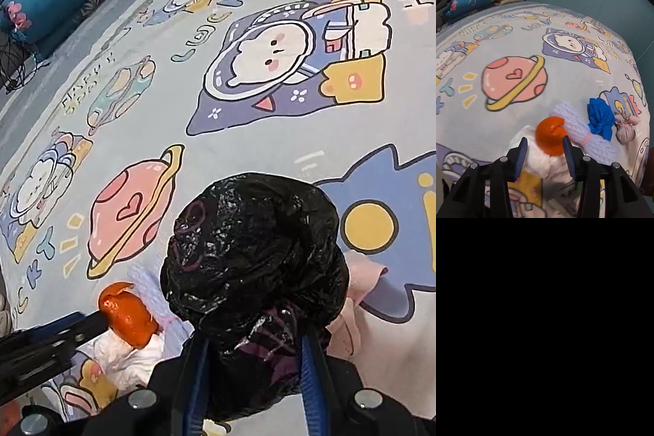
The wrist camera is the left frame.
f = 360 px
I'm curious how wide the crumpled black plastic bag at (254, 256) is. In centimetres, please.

6.5 centimetres

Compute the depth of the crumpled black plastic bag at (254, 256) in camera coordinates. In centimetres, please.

11.5 centimetres

